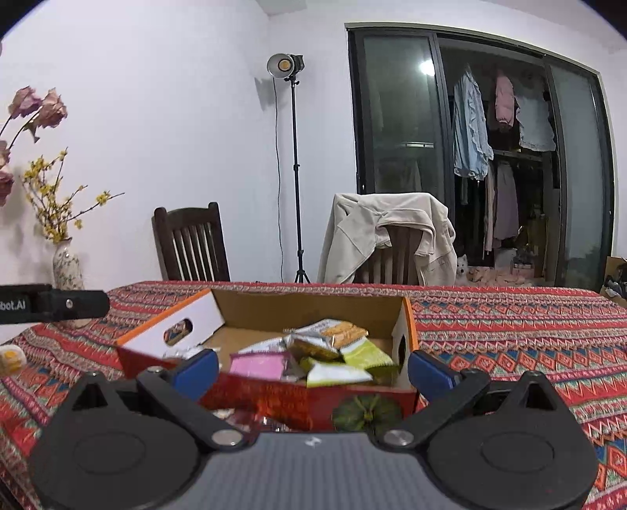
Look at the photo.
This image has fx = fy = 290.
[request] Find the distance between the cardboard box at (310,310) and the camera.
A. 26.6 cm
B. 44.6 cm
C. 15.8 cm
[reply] B.
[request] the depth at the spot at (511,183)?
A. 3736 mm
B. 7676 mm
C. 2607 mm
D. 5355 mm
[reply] C.
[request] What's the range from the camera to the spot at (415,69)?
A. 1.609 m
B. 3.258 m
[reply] A.
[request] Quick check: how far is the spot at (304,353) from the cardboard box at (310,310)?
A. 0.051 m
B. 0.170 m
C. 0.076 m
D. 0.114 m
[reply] D.
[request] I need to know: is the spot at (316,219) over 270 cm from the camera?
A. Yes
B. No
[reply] B.
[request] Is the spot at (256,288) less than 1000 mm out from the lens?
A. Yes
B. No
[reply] A.
